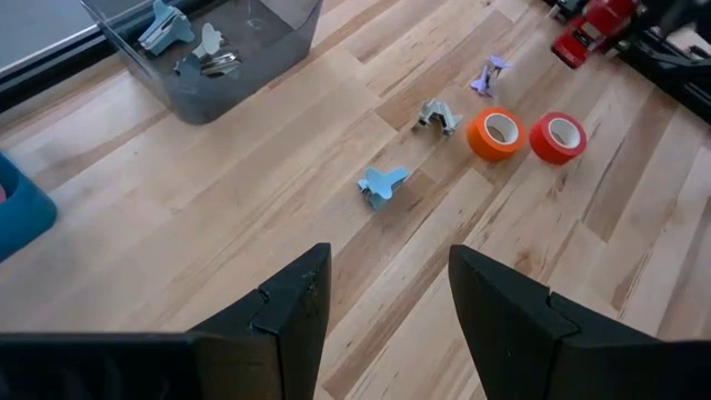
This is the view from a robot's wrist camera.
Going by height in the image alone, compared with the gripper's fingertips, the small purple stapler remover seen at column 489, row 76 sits higher.
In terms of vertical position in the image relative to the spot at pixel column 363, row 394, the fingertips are further up.
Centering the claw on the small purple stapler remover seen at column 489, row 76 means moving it 16.3 cm to the right and 5.1 cm up.
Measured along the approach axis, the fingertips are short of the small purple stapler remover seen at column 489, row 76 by 41.1 cm.
